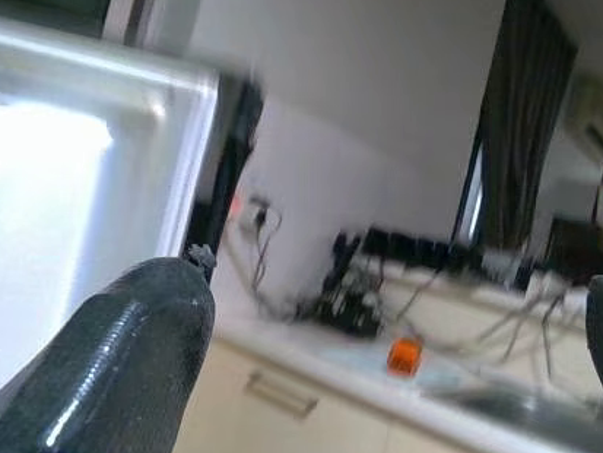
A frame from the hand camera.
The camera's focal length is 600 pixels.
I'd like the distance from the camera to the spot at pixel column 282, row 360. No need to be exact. 111 cm
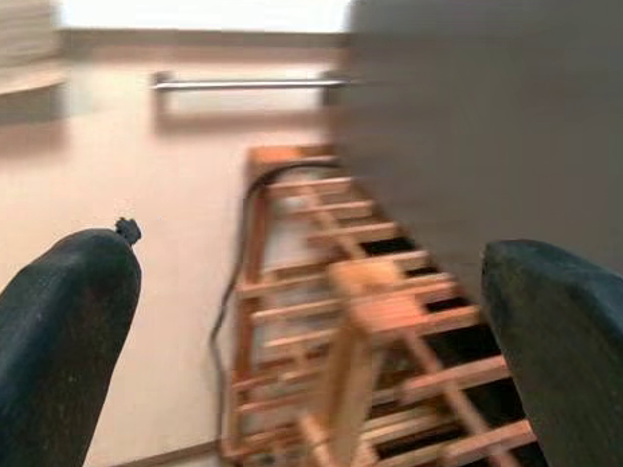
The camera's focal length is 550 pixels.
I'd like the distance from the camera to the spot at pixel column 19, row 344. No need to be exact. 6 cm
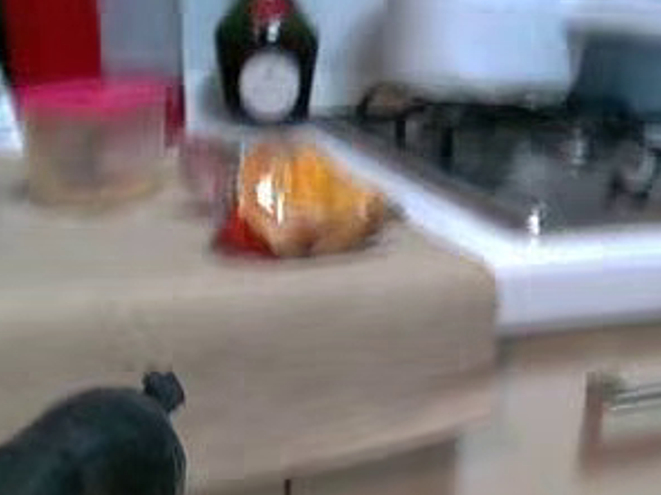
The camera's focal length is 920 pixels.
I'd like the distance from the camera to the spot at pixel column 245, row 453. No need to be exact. 44 cm
